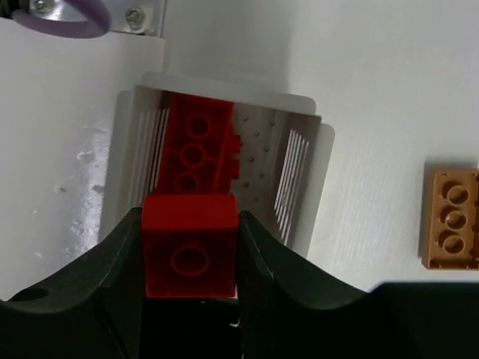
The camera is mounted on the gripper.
To spot the brown-orange brick at pixel (453, 218) near the end of an edge-to-edge sweep of the photo, should the sweep begin at the left or right edge?

left

Moving from the red brick at pixel (192, 262) to the brown-orange brick at pixel (453, 218), does the horizontal pixel coordinate increase?

yes

Which of the brown-orange brick at pixel (453, 218) or the red brick at pixel (192, 262) could the wrist camera touch with a longer straight move?

the brown-orange brick

